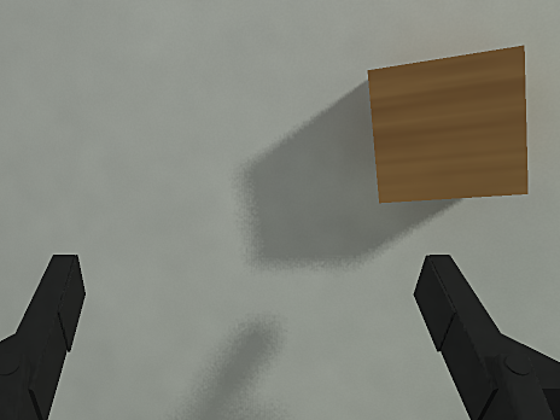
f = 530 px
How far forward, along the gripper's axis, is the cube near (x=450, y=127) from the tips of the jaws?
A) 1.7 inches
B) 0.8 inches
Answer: B
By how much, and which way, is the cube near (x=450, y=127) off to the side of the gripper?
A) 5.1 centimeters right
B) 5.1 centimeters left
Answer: A
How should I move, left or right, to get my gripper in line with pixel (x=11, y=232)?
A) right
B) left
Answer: B
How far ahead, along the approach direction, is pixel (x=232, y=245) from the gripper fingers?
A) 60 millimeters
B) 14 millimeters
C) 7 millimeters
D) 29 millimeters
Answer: A
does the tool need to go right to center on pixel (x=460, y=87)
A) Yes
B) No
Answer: A
